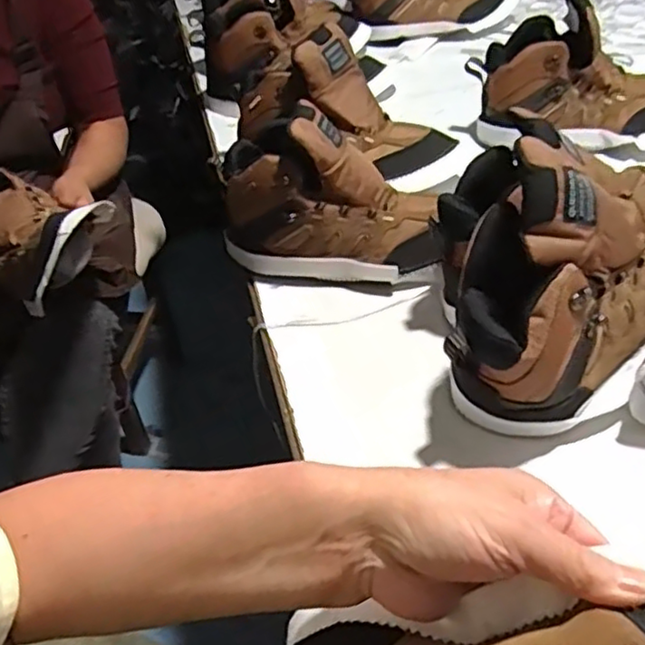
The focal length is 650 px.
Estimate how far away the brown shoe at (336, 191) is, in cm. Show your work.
Edges: (225, 197), (437, 197)
Real size across the line of sight ≈ 21.1 cm
Size in pixels = 437 − 225 = 212 px
Distance = focal length × real size / size in pixels = 650 × 21.1 / 212 = 64.7 cm
